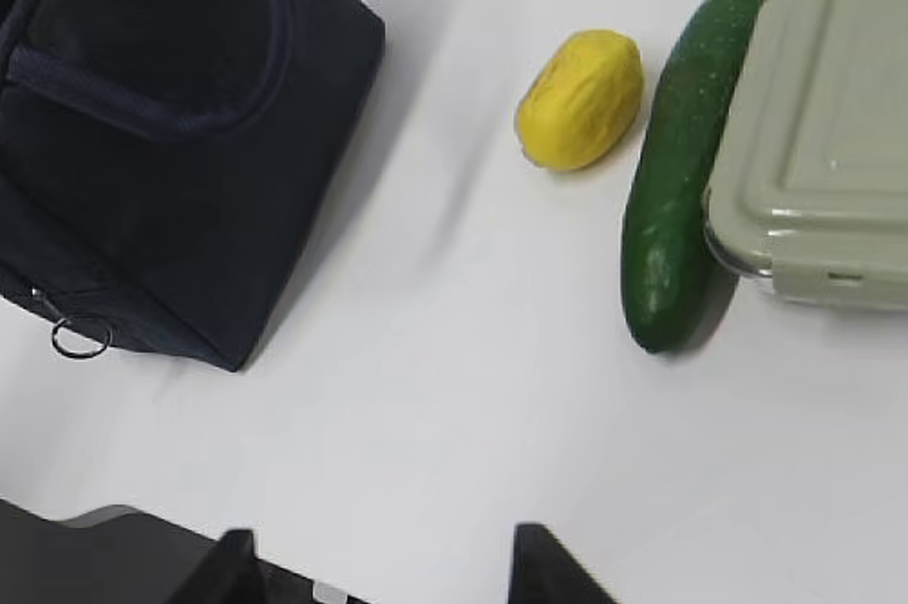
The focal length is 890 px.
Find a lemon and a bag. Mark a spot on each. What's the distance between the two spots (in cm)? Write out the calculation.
Lemon: at (581, 103), depth ≈ 39.8 cm
Bag: at (122, 161), depth ≈ 39.5 cm
Gap across the image ≈ 20.6 cm
Depth gap = 39.8 - 39.5 = 0.3 cm
Total distance = √(gap across the image² + depth gap²) = √(20.6² + 0.3²) = 20.6 cm
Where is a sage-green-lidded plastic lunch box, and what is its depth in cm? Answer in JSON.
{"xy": [834, 194], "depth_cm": 29.7}
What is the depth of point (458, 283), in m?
0.44
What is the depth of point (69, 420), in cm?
55.3
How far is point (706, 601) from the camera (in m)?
0.32
